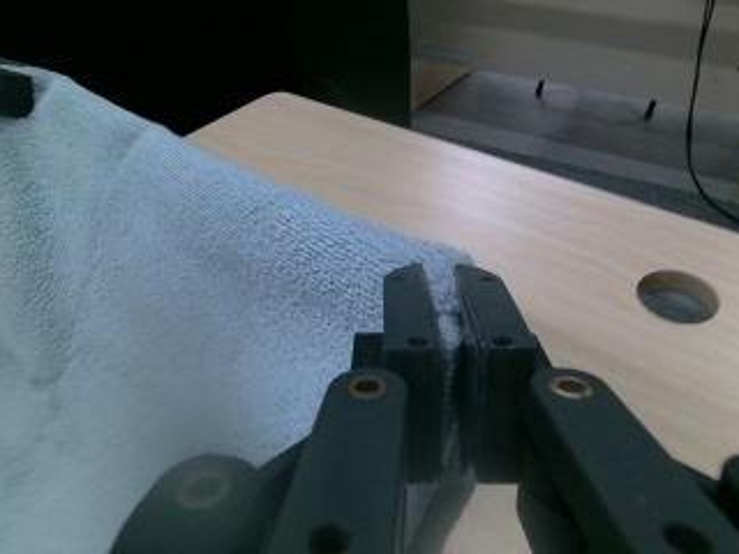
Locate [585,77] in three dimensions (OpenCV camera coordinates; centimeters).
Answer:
(59.5, -55.0, 134.6)

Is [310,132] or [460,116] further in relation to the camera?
[460,116]

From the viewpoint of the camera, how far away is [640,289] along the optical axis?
334mm

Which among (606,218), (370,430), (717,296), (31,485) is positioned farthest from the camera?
(606,218)

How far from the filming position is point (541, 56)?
4.554 ft

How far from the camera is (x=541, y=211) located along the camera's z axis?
0.41 m

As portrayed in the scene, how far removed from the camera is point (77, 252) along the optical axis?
0.844 feet

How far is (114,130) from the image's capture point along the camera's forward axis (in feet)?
0.84

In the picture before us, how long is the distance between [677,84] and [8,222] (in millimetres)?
1419

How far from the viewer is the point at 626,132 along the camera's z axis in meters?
1.64

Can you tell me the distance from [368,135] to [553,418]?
0.52 m

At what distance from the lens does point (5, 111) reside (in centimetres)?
27.4

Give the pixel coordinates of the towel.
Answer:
(114,312)

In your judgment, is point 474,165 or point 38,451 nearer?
point 38,451

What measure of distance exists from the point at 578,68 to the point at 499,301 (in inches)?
58.34

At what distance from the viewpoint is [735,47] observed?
110.0cm

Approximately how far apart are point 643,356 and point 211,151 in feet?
1.62

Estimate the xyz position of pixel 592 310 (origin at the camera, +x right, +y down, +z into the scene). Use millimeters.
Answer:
(149, 22, 328)
